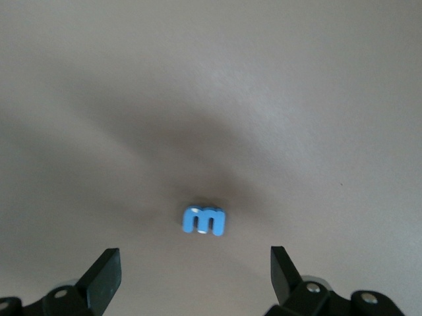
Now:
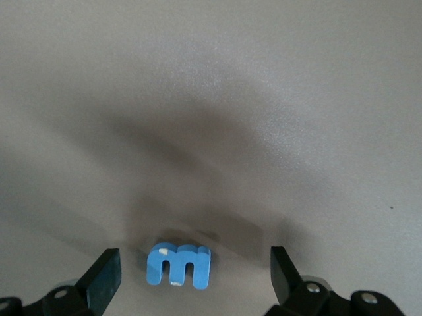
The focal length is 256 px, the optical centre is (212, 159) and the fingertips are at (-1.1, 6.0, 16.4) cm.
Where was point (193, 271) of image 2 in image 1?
[213, 223]
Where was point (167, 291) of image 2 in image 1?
[197, 236]
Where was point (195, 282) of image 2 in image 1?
[214, 231]
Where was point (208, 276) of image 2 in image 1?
[223, 227]
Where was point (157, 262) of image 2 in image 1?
[190, 217]
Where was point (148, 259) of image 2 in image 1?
[183, 214]
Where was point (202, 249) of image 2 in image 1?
[219, 210]
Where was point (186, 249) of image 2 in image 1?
[209, 209]
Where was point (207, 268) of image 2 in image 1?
[222, 221]
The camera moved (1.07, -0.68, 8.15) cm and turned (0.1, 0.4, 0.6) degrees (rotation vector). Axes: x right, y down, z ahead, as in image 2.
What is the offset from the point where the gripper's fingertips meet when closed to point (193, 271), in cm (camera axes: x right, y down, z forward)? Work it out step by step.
Same point in image 1: (213, 223)
Lens distortion: small
Corrected for the turn = (213, 223) rotated by (-0.1, -0.4, -0.6) degrees = (212, 223)
Disparity in y = 223 - 271 = -48 px
Pixels from centre = 223 - 159 = 64 px
Depth = (focal length × move down - pixels from centre × move ahead) / disparity = (256 × (-0.68) - 64 × 8.15) / (-48) = (-174.08 - 521.6) / (-48) = -695.68 / (-48) = 14.5 cm
Right of the camera = (x - centre x) × depth / focal length = (193 - 212) × 14.5 / 256 = -1.1 cm
Down from the camera = (y - centre y) × depth / focal length = (271 - 159) × 14.5 / 256 = 6.3 cm
Offset = (right, down, depth) - fingertips = (-1.1, 6.3, 14.5) - (-1.1, 6.0, 16.4) = (0.0, 0.3, -1.9) cm
Between the fingers? yes
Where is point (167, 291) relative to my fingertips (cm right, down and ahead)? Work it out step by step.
Same point in image 1: (197, 236)
Lens distortion: small
Corrected for the turn = (197, 236) rotated by (-0.1, -0.4, -0.6) degrees = (196, 237)
Disparity in y = 237 - 291 = -54 px
Pixels from centre = 237 - 159 = 78 px
Depth = (focal length × move down - pixels from centre × move ahead) / disparity = (256 × (-0.68) - 78 × 8.15) / (-54) = (-174.08 - 635.7) / (-54) = -809.78 / (-54) = 15.0 cm
Right of the camera = (x - centre x) × depth / focal length = (167 - 212) × 15.0 / 256 = -2.6 cm
Down from the camera = (y - centre y) × depth / focal length = (291 - 159) × 15.0 / 256 = 7.7 cm
Offset = (right, down, depth) - fingertips = (-2.6, 7.7, 15.0) - (-1.1, 6.0, 16.4) = (-1.5, 1.7, -1.4) cm
Between the fingers? maybe
